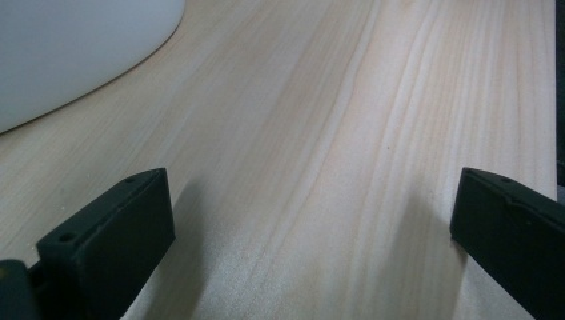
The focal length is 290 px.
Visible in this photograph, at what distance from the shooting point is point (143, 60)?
5.20 inches

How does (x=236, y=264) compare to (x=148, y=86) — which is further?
(x=148, y=86)

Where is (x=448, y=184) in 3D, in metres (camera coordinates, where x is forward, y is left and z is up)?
(0.106, -0.061, -0.009)

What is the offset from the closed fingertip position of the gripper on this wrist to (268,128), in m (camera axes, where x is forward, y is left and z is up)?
(0.002, 0.015, 0.020)

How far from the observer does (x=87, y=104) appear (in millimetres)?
120

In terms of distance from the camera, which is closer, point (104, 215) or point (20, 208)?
point (104, 215)

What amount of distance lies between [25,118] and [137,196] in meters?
0.083

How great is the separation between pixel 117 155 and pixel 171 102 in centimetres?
3.0

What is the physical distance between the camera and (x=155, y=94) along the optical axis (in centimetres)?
12.3

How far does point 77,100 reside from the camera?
0.397 feet

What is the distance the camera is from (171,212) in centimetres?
8.1

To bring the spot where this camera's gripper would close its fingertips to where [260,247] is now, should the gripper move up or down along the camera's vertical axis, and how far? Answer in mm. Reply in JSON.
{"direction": "down", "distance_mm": 21}

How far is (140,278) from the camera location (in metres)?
0.068

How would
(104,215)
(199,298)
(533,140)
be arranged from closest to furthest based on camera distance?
(104,215) < (199,298) < (533,140)

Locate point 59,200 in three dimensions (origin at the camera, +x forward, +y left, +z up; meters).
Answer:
(0.100, 0.078, -0.014)

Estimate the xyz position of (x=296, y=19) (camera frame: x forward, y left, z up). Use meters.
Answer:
(0.147, -0.007, 0.072)

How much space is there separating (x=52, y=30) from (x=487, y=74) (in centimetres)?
17.6

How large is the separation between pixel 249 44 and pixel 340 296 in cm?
11.4

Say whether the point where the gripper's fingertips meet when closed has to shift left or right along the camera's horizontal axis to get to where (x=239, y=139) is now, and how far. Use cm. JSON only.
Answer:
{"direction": "left", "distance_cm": 2.7}

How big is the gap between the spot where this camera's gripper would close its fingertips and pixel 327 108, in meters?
0.031

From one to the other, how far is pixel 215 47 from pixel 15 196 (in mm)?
97

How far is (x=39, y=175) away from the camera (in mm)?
105

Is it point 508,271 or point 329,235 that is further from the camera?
point 329,235

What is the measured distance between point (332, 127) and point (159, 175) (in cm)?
6.9

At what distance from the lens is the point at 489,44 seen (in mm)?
141

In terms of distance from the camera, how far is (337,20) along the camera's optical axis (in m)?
0.147

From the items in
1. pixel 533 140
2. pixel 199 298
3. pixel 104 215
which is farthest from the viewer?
pixel 533 140
